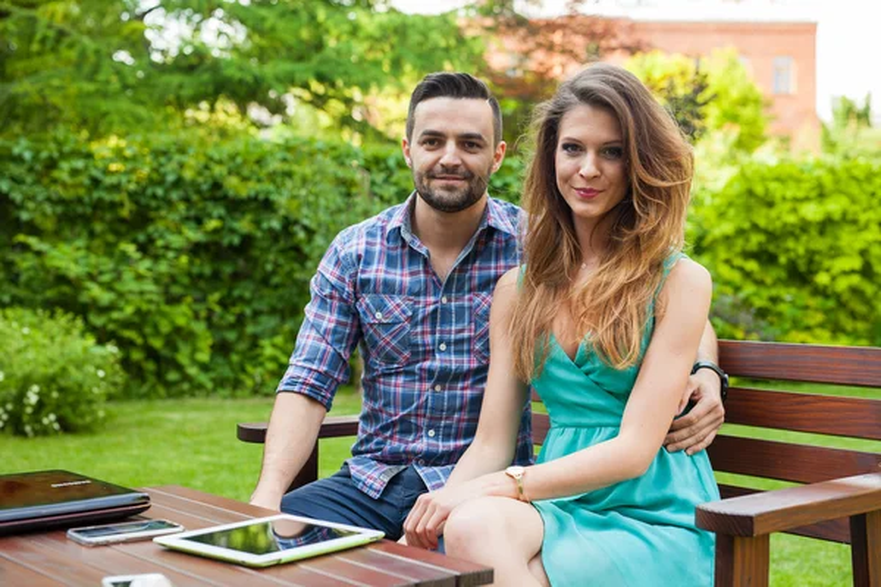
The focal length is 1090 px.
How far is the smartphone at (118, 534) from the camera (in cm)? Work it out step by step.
Opposite edges: (70, 539), (181, 525)
Actual size across the view ≈ 21.1 cm
Size in the image = √((181 − 70)² + (539 − 525)²) = 112 px
Distance = focal length × actual size ÷ size in the image = 1090 × 21.1 ÷ 112 = 205.3 cm
